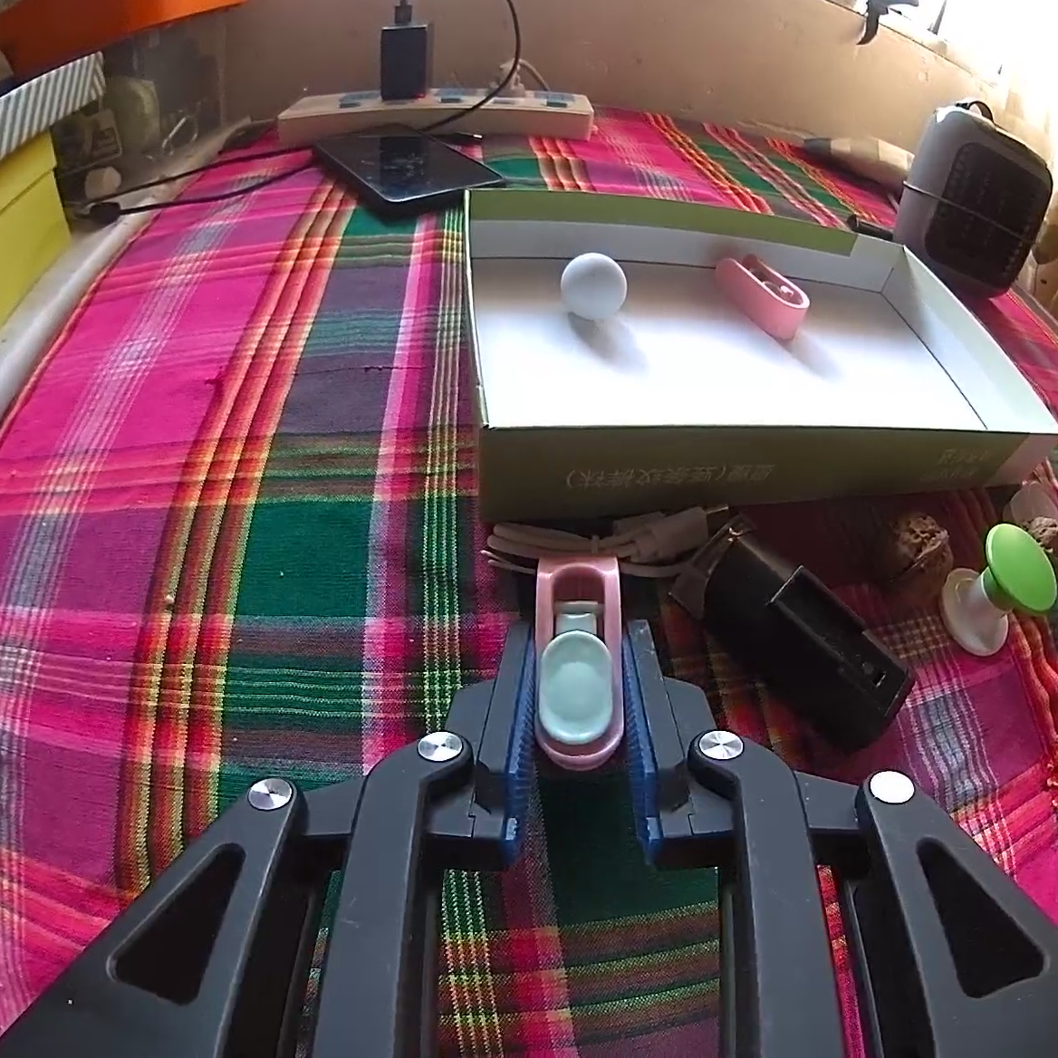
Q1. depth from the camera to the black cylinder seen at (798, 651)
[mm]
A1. 119 millimeters or so.

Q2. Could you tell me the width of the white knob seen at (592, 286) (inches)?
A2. It's about 1.0 inches across.

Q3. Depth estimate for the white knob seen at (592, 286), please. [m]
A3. It's roughly 0.200 meters from the lens.

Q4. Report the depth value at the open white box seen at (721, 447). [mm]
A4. About 140 millimeters.

